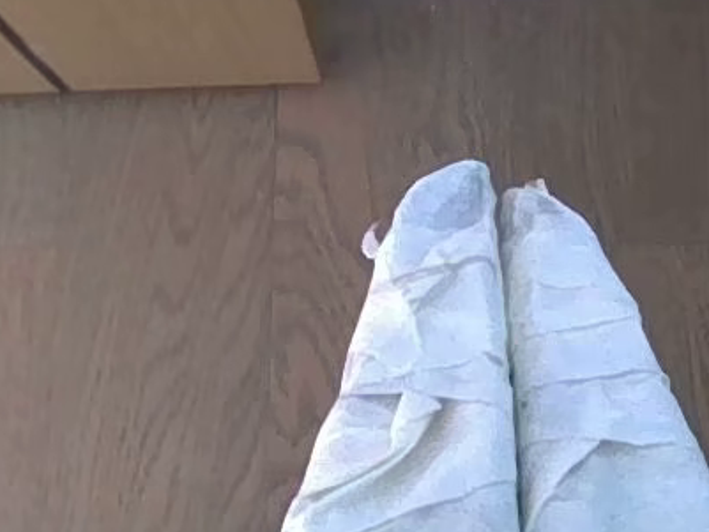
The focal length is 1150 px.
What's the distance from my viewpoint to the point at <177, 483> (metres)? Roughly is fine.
0.68 m
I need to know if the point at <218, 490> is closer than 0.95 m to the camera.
yes
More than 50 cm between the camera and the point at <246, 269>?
yes
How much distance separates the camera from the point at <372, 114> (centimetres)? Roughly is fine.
72 cm
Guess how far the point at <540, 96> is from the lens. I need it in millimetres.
720 mm
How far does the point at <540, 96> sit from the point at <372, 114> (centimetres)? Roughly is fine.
11 cm
